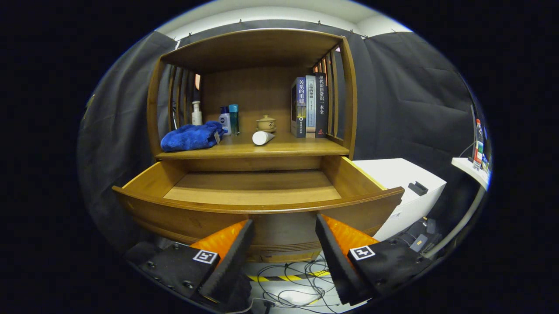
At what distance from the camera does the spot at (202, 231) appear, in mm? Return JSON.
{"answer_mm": 147}
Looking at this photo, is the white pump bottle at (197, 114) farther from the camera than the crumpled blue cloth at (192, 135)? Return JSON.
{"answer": true}
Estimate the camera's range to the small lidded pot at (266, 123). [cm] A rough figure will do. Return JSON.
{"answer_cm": 55}
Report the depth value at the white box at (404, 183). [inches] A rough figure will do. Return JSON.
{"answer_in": 19}
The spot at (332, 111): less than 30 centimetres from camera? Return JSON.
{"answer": false}
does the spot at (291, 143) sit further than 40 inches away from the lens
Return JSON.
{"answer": false}
